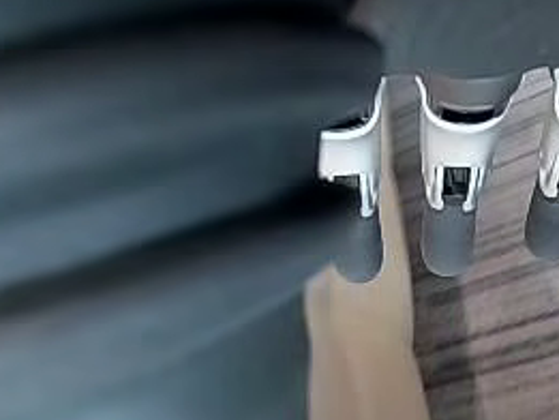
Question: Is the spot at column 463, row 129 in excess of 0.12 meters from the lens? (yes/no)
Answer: Yes

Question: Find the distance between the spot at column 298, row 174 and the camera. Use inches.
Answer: 2.4 inches

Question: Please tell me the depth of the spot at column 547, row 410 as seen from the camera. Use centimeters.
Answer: 53.4 centimeters

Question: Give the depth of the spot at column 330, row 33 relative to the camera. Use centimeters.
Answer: 6.0 centimeters

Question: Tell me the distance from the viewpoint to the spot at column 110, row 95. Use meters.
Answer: 0.049 meters

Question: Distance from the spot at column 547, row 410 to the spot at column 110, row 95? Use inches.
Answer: 22.7 inches

